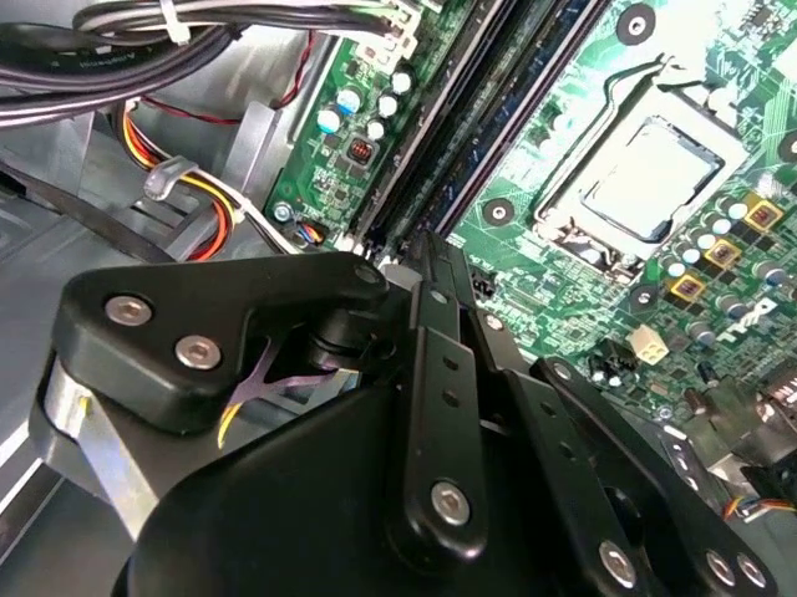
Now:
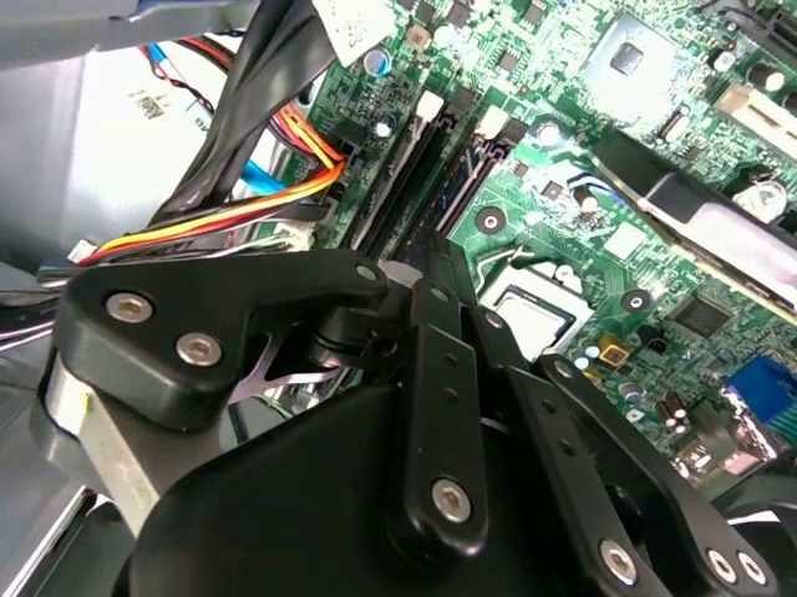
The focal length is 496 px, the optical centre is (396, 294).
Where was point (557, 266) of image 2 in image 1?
[710, 91]
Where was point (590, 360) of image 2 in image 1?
[733, 222]
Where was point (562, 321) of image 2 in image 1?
[706, 167]
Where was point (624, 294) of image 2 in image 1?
[785, 135]
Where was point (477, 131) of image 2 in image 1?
out of view
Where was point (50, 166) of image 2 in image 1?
out of view
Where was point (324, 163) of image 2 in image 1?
out of view
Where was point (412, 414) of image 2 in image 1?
on the gripper
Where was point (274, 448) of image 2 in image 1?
on the gripper
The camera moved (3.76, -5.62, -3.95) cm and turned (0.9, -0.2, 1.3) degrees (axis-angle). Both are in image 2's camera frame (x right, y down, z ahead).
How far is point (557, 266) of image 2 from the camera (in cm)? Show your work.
Same point in image 1: (710, 91)
Lens distortion: small
Without the rotation = (710, 91) rotated by (-0.9, 0.2, -1.3) degrees = (706, 93)
Disparity in y = 93 - 266 = -173 px
Pixels from centre = 93 - 294 = -201 px
Depth = (focal length * move down - pixels from centre * move ahead) / disparity = (496 * (-5.62) - (-201) * (-3.95)) / (-173) = (-2787.52 - 793.95) / (-173) = -3581.47 / (-173) = 20.7 cm
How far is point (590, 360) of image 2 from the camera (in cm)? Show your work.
Same point in image 1: (733, 222)
Lens distortion: small
Without the rotation = (733, 222) rotated by (-0.9, 0.2, -1.3) degrees = (733, 222)
Disparity in x = 733 - 590 = 143 px
Pixels from centre = 733 - 396 = 337 px
Depth = (focal length * move right - pixels from centre * move ahead) / disparity = (496 * 3.76 - 337 * (-3.95)) / 143 = (1864.96 - (-1331.15)) / 143 = 3196.11 / 143 = 22.4 cm
